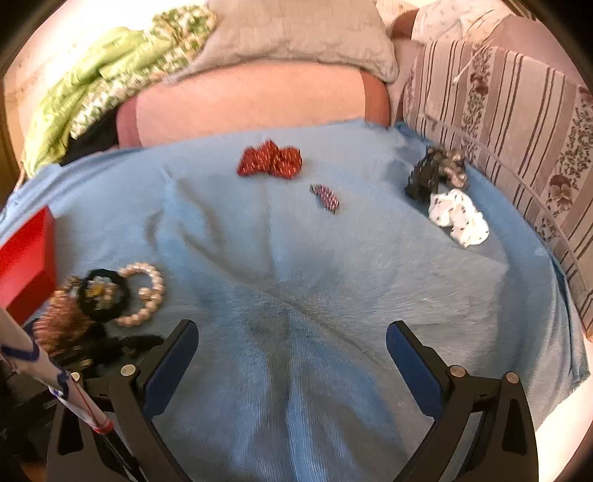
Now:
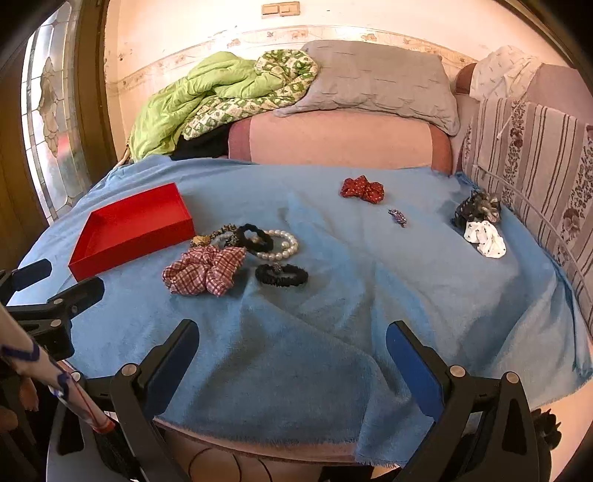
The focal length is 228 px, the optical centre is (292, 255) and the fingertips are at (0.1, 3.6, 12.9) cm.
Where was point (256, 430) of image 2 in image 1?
out of view
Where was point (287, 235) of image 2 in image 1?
[150, 271]
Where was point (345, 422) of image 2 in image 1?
out of view
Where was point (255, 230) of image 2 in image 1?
[107, 273]
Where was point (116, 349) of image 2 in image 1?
out of view
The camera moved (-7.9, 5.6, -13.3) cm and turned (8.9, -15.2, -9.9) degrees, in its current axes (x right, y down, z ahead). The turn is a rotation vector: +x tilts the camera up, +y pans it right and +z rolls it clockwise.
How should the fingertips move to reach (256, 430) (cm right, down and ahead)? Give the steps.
Match in image 1: out of view, so can't triangulate
Estimated depth ≈ 14.2 cm
Right of the camera ≈ -2.9 cm
Down from the camera ≈ 14.0 cm
From the fingertips = (right, down, depth) - fingertips = (-2.9, 14.0, 14.2) - (0.1, 3.6, 12.9) = (-3.0, 10.4, 1.3) cm
Between the fingers? no
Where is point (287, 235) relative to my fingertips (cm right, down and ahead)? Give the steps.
Match in image 1: (150, 271)
Lens distortion: too large to triangulate
Estimated depth ≈ 34.7 cm
Right of the camera = (x - centre x) · depth / focal length = (287 - 292) · 34.7 / 228 = -0.8 cm
Down from the camera = (y - centre y) · depth / focal length = (235 - 255) · 34.7 / 228 = -3.0 cm
From the fingertips = (right, down, depth) - fingertips = (-0.8, -3.0, 34.7) - (0.1, 3.6, 12.9) = (-0.9, -6.6, 21.8) cm
Between the fingers? no
